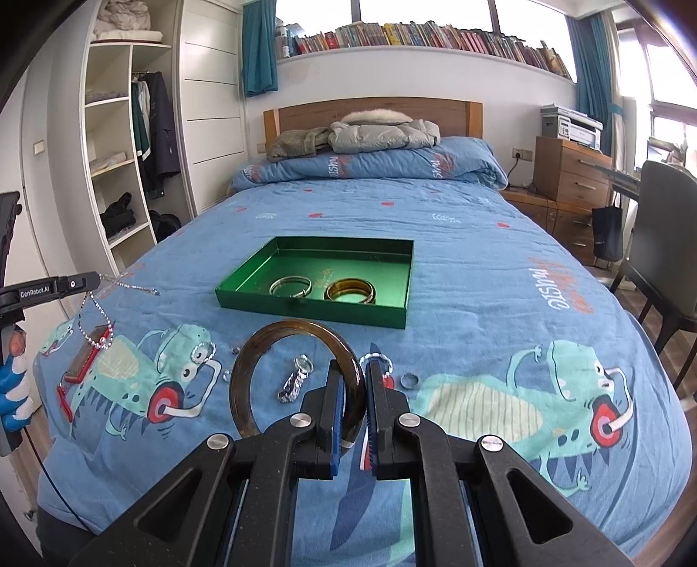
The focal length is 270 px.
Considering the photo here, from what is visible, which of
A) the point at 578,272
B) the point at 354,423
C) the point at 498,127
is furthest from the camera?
the point at 498,127

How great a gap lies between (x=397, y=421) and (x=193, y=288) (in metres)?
0.516

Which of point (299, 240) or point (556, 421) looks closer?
point (556, 421)

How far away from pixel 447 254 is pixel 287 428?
0.515 metres

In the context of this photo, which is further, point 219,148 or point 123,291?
point 219,148

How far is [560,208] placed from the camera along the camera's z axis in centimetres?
127.6

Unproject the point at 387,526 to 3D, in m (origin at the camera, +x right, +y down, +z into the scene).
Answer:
(0.027, 0.186, 0.159)

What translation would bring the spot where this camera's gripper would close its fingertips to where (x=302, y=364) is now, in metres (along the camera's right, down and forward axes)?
(-0.060, 0.040, 0.168)

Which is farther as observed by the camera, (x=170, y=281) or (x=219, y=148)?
(x=219, y=148)

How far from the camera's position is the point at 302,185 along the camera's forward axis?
124.4cm

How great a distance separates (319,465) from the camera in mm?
61

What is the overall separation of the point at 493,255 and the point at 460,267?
11.2 cm

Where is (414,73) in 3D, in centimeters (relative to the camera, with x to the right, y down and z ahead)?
(40.9, -152.6, 132.3)

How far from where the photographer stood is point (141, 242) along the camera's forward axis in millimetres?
1169

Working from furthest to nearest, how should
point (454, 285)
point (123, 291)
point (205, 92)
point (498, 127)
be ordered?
1. point (498, 127)
2. point (205, 92)
3. point (123, 291)
4. point (454, 285)

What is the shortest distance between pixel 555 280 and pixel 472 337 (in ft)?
0.919

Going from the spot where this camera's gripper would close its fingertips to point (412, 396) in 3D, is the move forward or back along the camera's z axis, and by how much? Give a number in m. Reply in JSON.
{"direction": "forward", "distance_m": 0.131}

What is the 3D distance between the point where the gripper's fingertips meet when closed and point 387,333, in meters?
0.211

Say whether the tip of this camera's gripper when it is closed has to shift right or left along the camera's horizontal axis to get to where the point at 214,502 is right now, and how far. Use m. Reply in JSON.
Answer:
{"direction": "left", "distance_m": 0.033}

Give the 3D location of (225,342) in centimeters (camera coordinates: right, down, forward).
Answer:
(-18.2, 6.3, 34.4)

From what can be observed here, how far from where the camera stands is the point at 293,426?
72 millimetres

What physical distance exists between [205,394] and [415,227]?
59.5 cm

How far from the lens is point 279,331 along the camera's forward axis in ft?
0.412

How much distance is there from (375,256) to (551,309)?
1.114 ft

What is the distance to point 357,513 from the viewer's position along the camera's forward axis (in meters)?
0.165

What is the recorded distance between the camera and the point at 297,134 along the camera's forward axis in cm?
133.8

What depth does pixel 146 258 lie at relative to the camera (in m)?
0.671
